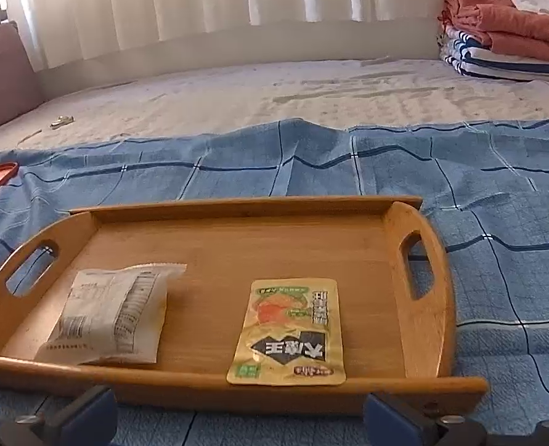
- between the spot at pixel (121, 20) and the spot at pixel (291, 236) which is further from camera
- the spot at pixel (121, 20)
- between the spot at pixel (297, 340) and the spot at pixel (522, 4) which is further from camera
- the spot at pixel (522, 4)
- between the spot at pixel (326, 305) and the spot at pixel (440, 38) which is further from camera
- the spot at pixel (440, 38)
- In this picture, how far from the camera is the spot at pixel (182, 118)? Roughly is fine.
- 0.94 m
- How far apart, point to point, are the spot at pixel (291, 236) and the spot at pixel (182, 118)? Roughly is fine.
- 0.61 m
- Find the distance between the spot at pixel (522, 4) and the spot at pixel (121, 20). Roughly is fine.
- 1.37 m
